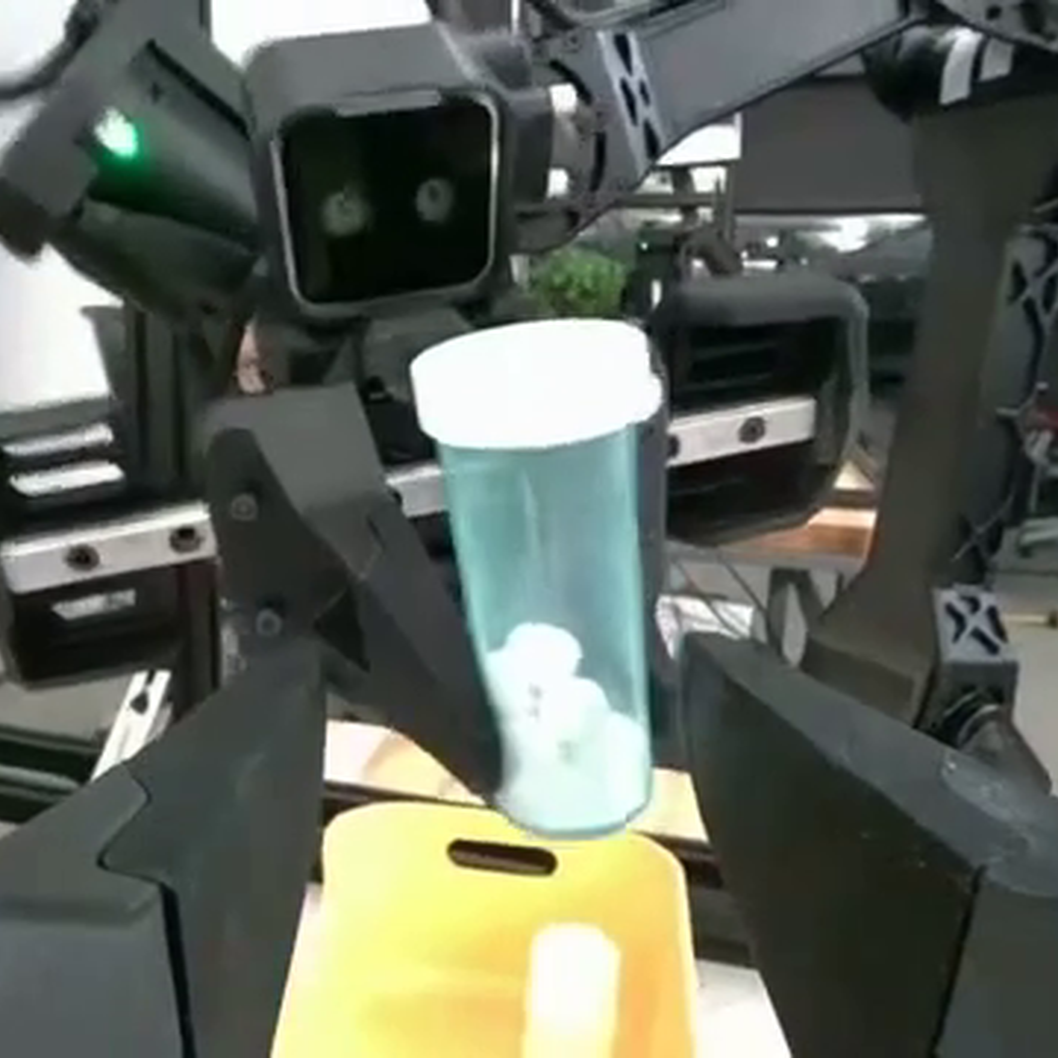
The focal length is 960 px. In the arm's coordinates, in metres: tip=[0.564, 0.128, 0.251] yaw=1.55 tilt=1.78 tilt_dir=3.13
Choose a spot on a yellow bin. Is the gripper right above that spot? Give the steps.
Yellow bin: at (448, 886)
Going straight down, the gripper lands at: (523, 689)
Gap right in the picture ≈ 0.005 m, after correcting for the viewing angle (in raw pixels, the point is left of the landing spot)
Gap up in the picture ≈ 0.282 m, after correcting for the viewing angle (in raw pixels, the point is below the landing spot)
Picture right, in the arm's axes = (cos(yaw), sin(yaw)) = (cos(1.55), sin(1.55)) = (0.021, 1.000)
Picture up, in the arm's axes = (-sin(yaw), cos(yaw)) = (-1.000, 0.021)
Move = gap right · picture right + gap up · picture up = 0.005 · (0.021, 1.000) + 0.282 · (-1.000, 0.021) = (-0.282, 0.011) m
Goal = tip + move = (0.564, 0.128) + (-0.282, 0.011) = (0.282, 0.139) m
Length of the move = √((-0.282)² + 0.011²) = 0.282 m
Lined up (within 0.02 m)? 0.282 ≥ 0.02, so no
